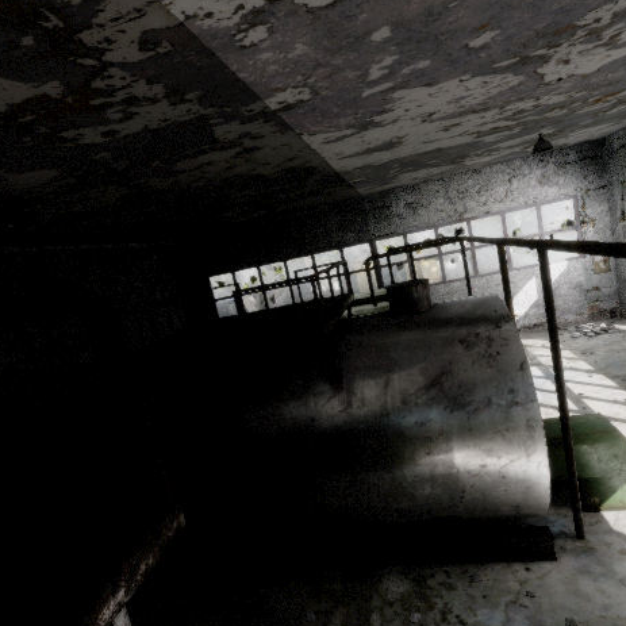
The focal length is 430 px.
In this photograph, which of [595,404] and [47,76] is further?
[595,404]

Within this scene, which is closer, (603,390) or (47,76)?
(47,76)

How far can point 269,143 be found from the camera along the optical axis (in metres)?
7.16

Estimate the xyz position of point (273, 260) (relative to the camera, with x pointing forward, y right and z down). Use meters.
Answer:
(19.84, -1.81, -2.41)

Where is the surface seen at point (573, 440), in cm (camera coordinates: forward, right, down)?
(699, 418, 204)

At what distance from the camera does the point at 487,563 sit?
21.1 ft

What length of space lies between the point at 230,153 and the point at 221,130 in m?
1.27

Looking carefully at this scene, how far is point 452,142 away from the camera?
10631 millimetres

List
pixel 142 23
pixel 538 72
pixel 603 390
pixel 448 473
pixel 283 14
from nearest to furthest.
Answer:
pixel 142 23
pixel 283 14
pixel 448 473
pixel 538 72
pixel 603 390

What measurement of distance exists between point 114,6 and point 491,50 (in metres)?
4.31

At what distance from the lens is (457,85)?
20.7 ft

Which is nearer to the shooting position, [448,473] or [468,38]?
[468,38]

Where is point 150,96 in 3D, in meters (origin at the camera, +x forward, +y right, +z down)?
(4.42, -1.66, -2.21)

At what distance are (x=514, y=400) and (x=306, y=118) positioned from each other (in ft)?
15.9

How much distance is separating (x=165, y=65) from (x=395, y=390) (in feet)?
15.6

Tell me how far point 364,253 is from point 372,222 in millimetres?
6173

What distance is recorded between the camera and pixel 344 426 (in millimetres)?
6255

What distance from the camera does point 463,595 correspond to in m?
5.97

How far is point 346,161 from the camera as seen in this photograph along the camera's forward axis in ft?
33.1

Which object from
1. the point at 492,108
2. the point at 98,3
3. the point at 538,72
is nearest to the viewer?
the point at 98,3

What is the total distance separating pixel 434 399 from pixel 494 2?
14.8ft

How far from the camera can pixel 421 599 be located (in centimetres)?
604

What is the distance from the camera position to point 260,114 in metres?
5.66
